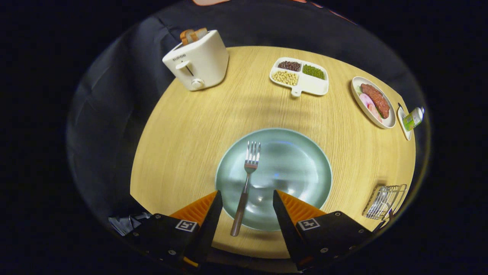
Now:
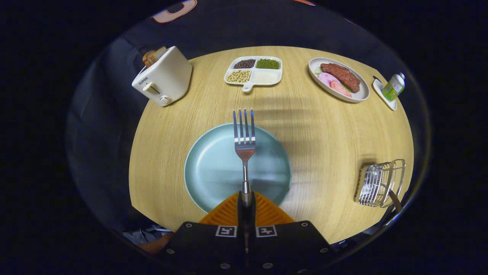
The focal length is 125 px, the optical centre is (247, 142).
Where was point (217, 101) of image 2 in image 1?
[260, 97]
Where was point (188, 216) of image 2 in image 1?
hidden
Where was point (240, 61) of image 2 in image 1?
[285, 62]
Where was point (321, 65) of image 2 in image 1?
[362, 85]
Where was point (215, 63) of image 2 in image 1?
[255, 57]
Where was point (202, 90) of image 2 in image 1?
[242, 83]
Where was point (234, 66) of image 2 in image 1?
[278, 65]
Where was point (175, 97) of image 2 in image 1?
[209, 83]
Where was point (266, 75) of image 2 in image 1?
[313, 84]
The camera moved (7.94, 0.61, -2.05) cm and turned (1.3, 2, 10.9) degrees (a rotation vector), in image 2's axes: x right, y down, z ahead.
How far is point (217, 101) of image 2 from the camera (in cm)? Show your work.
In image 1: (260, 97)
Lens distortion: too large to triangulate
Estimated depth ≈ 31.7 cm
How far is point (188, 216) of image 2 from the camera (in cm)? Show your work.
In image 1: hidden, so can't triangulate
Estimated depth ≈ 23.1 cm
